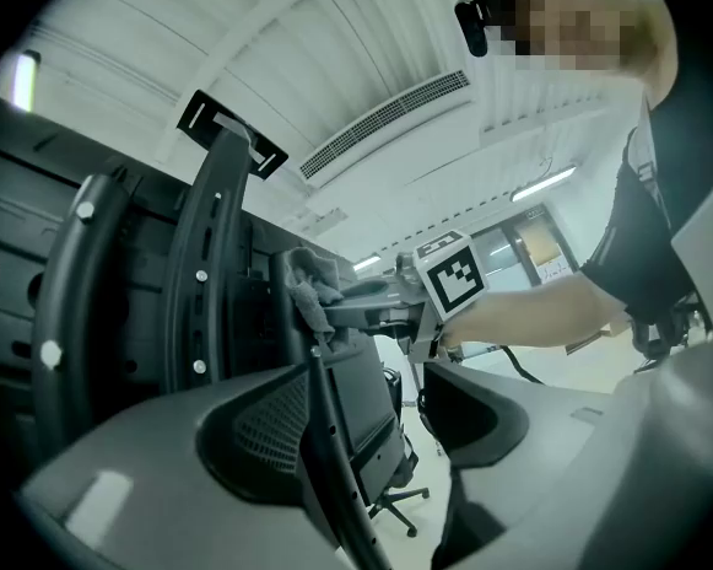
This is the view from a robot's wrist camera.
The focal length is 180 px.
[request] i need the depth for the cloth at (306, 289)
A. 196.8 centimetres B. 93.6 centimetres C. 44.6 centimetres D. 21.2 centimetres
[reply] D. 21.2 centimetres
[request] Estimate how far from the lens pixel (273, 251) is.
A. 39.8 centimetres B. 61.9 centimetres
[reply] A. 39.8 centimetres
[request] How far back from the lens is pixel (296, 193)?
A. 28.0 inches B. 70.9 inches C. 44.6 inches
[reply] B. 70.9 inches
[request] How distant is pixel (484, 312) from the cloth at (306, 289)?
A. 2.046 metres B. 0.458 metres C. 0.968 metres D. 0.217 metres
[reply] D. 0.217 metres
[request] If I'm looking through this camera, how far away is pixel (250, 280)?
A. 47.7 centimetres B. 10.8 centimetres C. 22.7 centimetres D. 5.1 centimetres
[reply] C. 22.7 centimetres
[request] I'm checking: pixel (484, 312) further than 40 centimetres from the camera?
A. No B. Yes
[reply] A. No
